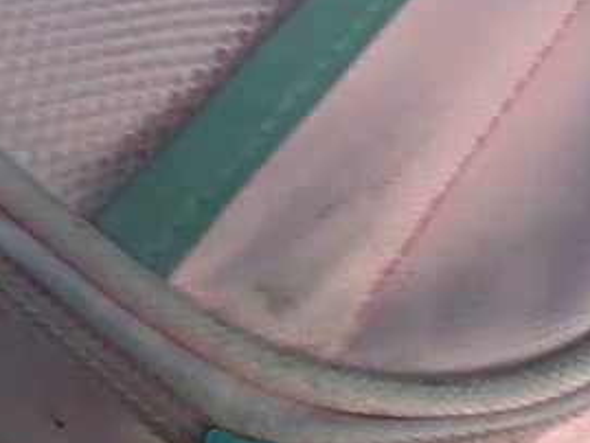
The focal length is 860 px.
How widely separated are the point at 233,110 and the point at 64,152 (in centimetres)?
1.8

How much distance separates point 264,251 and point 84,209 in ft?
0.06

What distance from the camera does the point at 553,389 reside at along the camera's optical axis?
95mm

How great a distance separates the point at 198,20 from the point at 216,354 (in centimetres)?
3.4

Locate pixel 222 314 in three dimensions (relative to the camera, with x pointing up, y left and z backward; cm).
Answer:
(-0.9, 0.7, -7.9)

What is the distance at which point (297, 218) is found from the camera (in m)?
0.09

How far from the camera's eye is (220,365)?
7.7cm

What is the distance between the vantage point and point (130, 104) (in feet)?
0.27

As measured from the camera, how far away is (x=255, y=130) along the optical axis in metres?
0.09

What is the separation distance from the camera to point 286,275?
83mm

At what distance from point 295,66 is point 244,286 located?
0.95 inches

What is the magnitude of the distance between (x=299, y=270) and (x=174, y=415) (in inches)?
0.73

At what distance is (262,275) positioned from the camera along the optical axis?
3.22 inches

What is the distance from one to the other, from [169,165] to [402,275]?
28 mm

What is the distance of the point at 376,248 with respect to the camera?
0.298ft

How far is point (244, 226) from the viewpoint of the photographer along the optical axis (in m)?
0.08

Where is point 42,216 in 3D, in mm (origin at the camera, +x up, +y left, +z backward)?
(0, 22, -73)

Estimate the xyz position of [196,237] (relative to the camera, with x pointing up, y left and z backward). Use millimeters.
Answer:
(-2, 9, -79)
